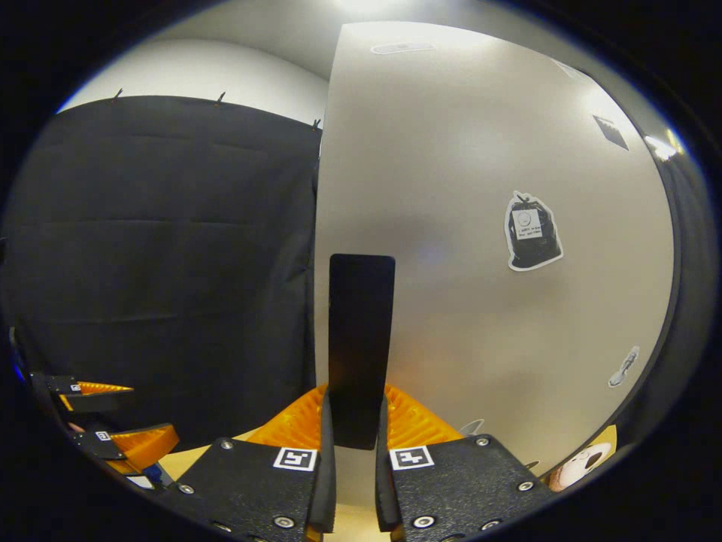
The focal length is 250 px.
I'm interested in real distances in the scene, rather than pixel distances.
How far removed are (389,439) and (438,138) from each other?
194 mm

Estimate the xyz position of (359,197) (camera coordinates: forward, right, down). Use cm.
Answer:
(14.5, 0.0, -5.3)

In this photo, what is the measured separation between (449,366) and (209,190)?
570 mm

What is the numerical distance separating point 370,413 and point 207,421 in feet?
1.94

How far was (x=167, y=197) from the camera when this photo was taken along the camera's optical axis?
372mm

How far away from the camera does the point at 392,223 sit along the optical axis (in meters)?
0.14

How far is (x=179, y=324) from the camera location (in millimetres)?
393

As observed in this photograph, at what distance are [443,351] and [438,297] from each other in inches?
1.55

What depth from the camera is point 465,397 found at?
0.430 feet

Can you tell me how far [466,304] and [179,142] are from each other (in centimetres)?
64.2

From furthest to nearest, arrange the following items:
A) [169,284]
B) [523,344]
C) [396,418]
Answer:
[169,284], [523,344], [396,418]

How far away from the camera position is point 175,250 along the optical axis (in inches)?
15.55

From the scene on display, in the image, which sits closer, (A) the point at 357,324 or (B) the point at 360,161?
(A) the point at 357,324

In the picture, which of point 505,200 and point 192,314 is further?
point 192,314

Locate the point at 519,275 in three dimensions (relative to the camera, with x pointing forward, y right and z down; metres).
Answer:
(0.122, 0.096, 0.003)

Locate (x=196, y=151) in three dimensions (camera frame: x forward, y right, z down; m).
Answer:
(0.387, -0.371, -0.315)

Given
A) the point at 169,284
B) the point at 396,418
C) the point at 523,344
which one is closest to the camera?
the point at 396,418

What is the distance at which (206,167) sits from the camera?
1.372ft

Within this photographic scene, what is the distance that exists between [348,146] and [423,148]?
0.167 ft

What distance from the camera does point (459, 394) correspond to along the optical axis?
0.13 metres

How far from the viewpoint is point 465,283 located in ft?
0.43

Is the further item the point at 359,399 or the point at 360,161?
the point at 360,161

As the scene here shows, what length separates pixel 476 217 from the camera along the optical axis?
12.8 cm
